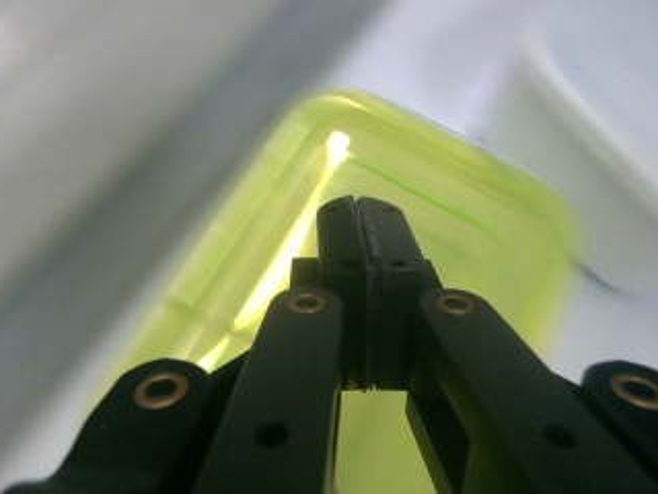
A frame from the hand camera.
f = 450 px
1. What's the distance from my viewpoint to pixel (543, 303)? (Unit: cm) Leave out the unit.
19.7
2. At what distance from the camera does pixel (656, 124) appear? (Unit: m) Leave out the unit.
0.155
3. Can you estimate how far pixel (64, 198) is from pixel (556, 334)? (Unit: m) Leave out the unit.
0.215
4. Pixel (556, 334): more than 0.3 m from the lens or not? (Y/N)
N.
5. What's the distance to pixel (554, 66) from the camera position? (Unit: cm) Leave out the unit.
16.0
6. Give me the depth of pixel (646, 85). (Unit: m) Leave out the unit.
0.161
